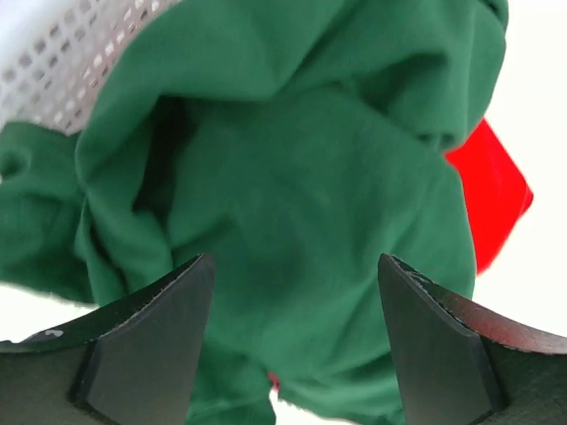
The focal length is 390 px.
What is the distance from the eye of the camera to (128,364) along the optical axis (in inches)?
3.07

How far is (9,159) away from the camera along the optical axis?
0.608 ft

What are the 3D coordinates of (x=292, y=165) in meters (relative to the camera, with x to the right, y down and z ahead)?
(0.004, -0.021, 0.175)

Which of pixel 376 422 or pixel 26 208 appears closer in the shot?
pixel 26 208

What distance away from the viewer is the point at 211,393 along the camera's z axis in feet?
0.656

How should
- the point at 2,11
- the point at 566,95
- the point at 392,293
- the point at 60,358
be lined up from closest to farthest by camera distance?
the point at 60,358 < the point at 392,293 < the point at 2,11 < the point at 566,95

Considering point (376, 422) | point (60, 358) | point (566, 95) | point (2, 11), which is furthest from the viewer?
point (566, 95)

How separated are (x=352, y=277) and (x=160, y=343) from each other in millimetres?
96

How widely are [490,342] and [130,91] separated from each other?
0.475 ft

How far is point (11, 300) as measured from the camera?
27.7 centimetres

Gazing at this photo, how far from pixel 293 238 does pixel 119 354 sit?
0.347 feet

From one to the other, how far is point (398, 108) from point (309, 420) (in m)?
0.300

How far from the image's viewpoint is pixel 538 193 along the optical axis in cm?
42.0

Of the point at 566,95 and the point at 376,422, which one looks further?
the point at 566,95

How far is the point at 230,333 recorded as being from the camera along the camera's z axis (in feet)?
0.604

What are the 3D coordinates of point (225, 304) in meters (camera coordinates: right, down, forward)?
(-0.027, 0.043, 0.181)

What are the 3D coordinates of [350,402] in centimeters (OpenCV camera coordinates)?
(4.0, 11.5, 23.0)

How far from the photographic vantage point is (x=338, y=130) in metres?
0.174

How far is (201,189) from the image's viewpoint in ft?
0.595

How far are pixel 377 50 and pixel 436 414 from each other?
0.471 ft

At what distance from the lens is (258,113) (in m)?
0.180

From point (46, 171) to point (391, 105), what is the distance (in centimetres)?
16.0

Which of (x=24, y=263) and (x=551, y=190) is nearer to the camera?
(x=24, y=263)
